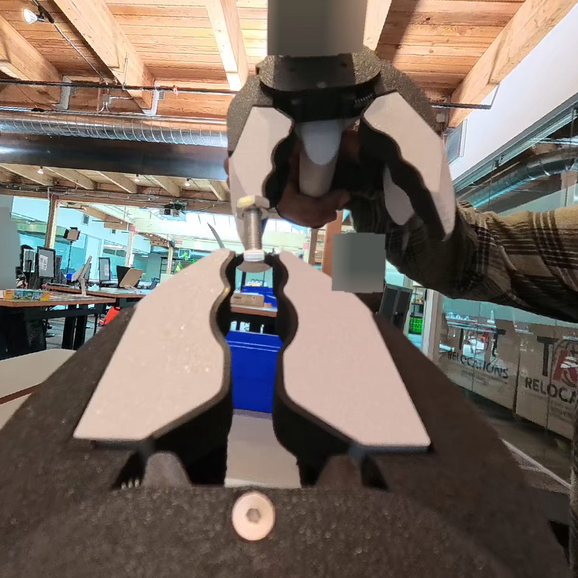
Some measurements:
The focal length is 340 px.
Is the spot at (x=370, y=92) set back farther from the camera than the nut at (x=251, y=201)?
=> yes
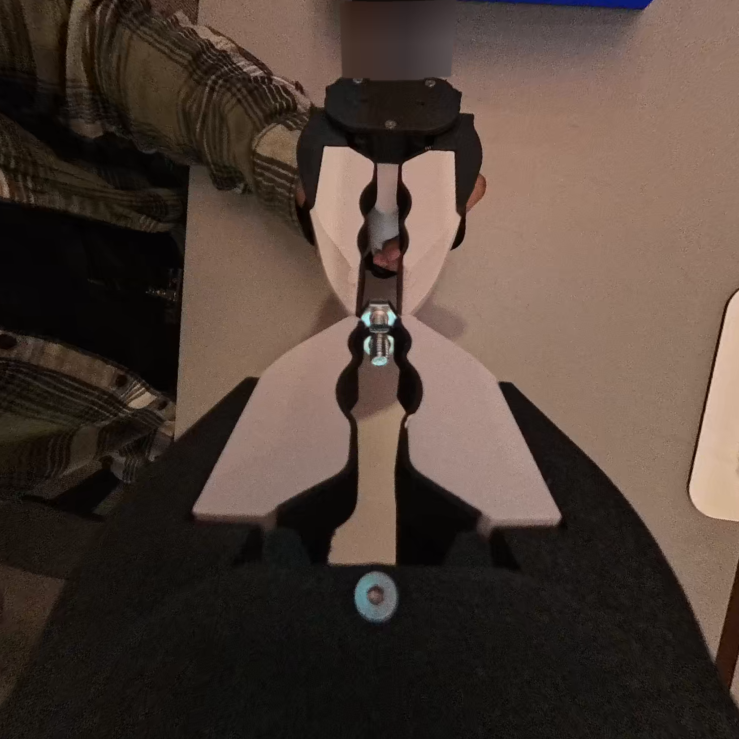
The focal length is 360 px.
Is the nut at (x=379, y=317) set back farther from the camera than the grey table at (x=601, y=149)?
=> no
